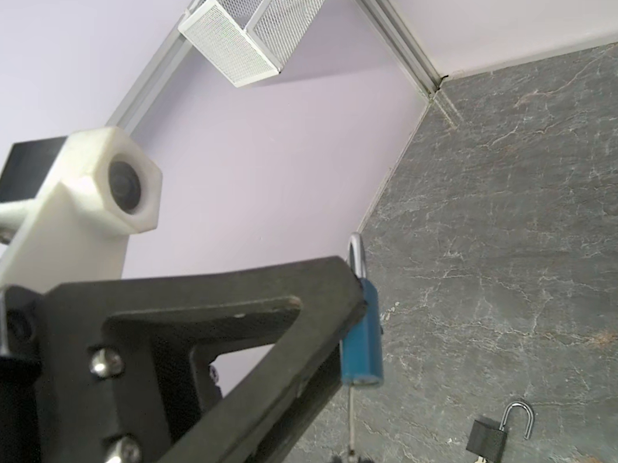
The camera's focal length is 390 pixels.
Q: distance between point 615,442 and point 293,357, in centimeters? Number only.
33.8
Q: distance between point 606,116 and point 376,243, in centimeters? Number only.
34.6
Q: distance between point 265,181 and point 23,71, in centimeters? Number only.
32.2
For my depth test, please say which of point 118,388 and point 606,116 is the farther object.
point 606,116
Point 615,442 or point 376,243, which one's closer?
point 615,442
Point 265,181 is how far from the camera, in centimeters? Number only.
66.2
Work out how far point 293,357 is from the camera's viewpoint. [centimeters] Number only.
9.3
